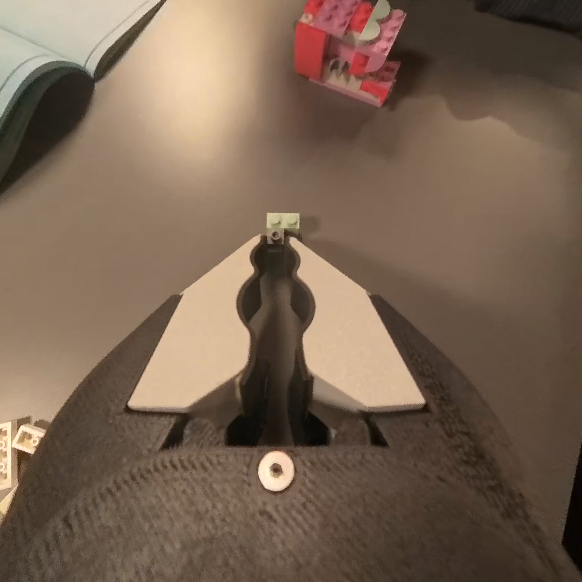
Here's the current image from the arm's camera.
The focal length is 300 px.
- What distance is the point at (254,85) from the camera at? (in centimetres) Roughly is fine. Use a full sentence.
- From the viewpoint of this photo, the point at (254,85) is 17 centimetres away.
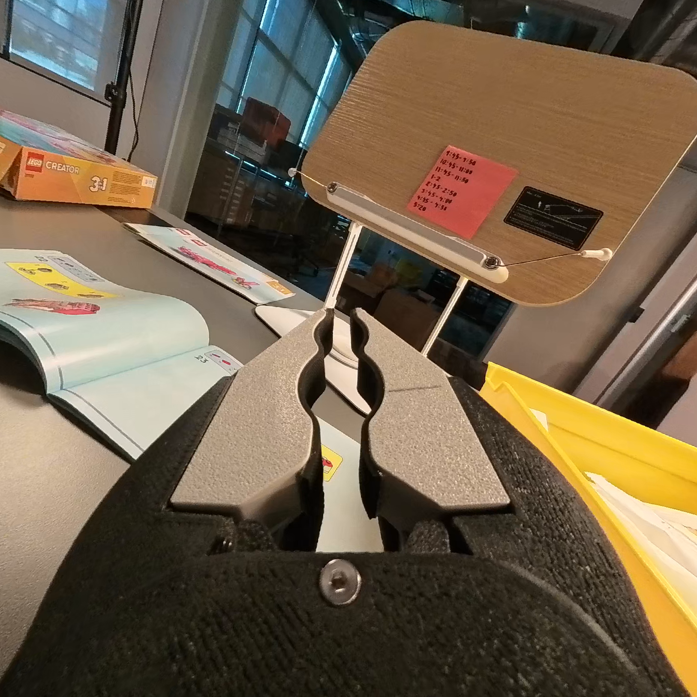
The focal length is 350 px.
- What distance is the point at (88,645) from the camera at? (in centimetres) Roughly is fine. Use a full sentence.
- From the viewpoint of this photo, the point at (88,645) is 4 centimetres away.
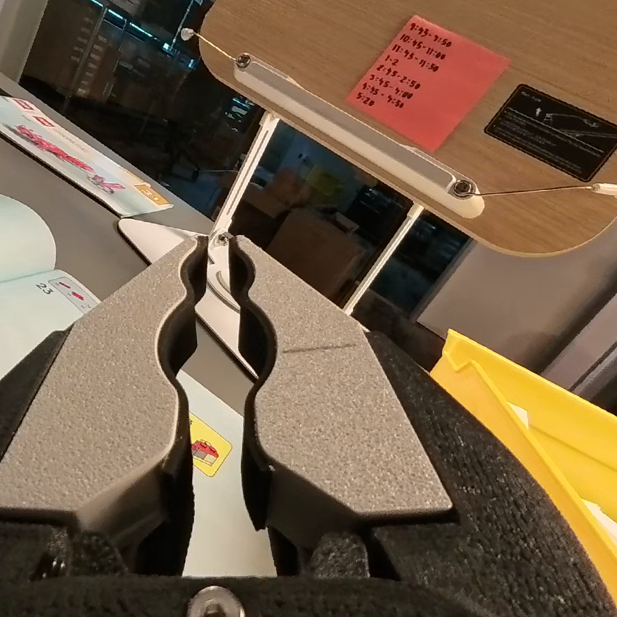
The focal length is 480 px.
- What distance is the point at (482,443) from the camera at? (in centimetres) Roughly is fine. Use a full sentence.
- From the viewpoint of this photo, the point at (482,443) is 8 centimetres away.
